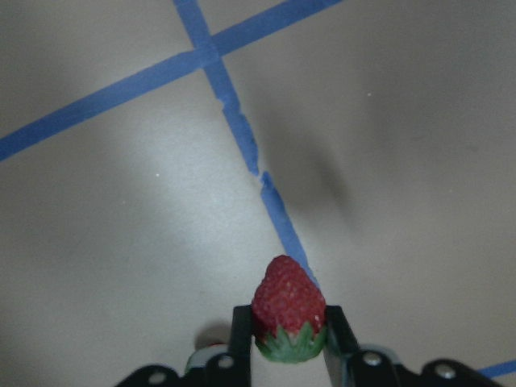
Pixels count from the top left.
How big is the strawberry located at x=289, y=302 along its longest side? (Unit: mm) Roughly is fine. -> 40 millimeters.
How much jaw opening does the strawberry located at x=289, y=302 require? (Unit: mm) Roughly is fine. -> 28 millimeters.
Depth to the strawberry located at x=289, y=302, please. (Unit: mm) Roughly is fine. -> 137 millimeters.
